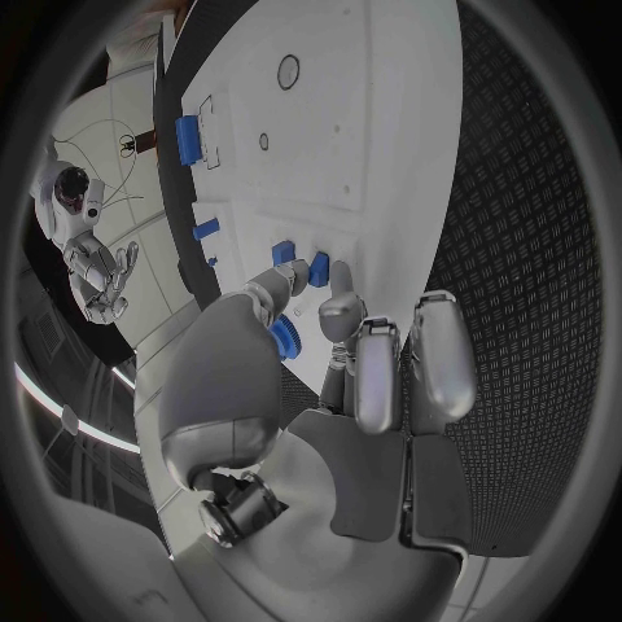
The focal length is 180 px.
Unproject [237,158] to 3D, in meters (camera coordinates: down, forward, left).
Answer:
(-0.135, 0.157, 0.085)

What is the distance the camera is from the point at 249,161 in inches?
5.70

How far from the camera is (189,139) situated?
0.558ft

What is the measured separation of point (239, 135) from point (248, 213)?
0.235ft

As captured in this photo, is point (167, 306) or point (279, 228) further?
point (167, 306)

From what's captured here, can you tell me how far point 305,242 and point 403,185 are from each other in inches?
3.25

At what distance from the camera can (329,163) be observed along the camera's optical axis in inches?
3.84

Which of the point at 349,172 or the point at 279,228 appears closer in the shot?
the point at 349,172

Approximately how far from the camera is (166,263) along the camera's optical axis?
1685 mm

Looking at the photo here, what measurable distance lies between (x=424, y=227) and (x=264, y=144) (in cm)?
13.2

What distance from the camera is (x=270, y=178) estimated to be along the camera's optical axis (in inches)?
5.24

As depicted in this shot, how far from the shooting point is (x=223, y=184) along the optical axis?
0.197m

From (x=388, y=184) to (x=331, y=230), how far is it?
4.9cm

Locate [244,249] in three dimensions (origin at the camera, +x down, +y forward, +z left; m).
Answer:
(-0.068, 0.225, 0.096)

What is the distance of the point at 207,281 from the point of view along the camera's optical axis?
1.610ft

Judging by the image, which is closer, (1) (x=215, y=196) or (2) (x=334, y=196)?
(2) (x=334, y=196)

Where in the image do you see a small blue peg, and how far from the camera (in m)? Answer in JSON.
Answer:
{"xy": [316, 268], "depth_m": 0.127}

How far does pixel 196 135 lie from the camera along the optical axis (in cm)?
17.5
